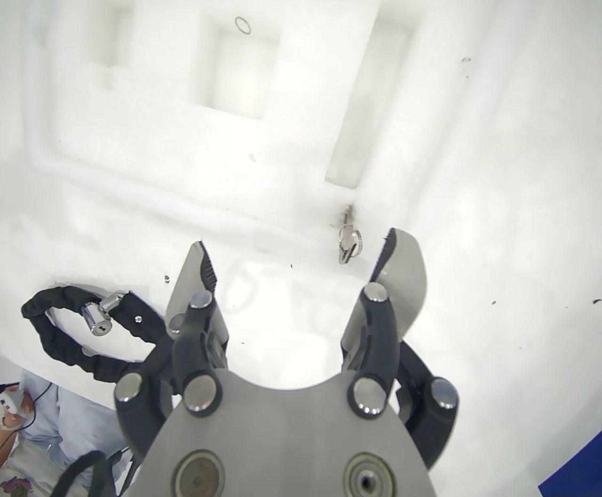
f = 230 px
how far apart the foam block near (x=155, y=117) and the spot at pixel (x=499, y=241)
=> Approx. 10.3 inches
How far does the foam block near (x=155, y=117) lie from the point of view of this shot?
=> Approx. 5.6 inches
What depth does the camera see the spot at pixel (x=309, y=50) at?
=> Approx. 4.7 inches
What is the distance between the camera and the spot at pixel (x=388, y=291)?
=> Approx. 3.3 inches
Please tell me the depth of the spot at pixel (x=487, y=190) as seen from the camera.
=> Approx. 6.0 inches
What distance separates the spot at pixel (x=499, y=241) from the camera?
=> Approx. 6.4 inches
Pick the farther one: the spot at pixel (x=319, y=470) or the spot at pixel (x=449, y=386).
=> The spot at pixel (x=449, y=386)
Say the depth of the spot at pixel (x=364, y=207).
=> Approx. 5.6 inches
